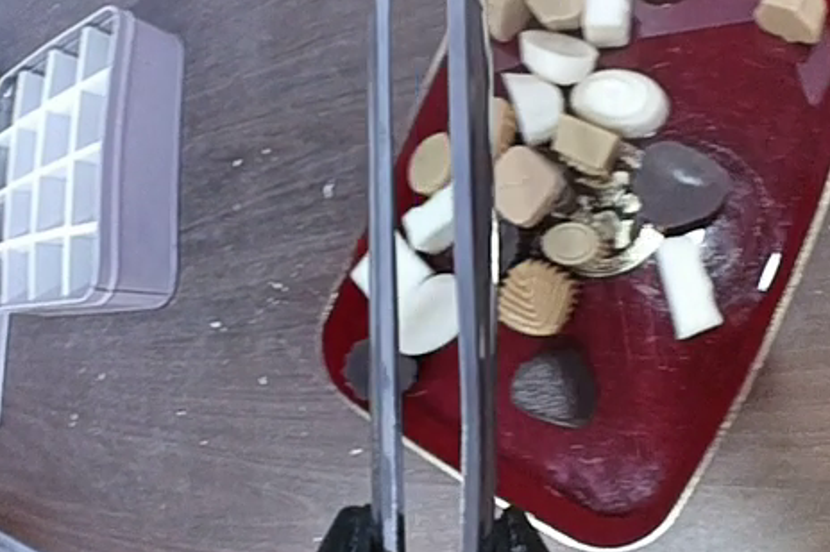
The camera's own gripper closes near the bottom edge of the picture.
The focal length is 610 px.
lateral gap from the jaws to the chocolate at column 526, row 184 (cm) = right: 3.6
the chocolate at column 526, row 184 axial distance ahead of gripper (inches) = 5.7
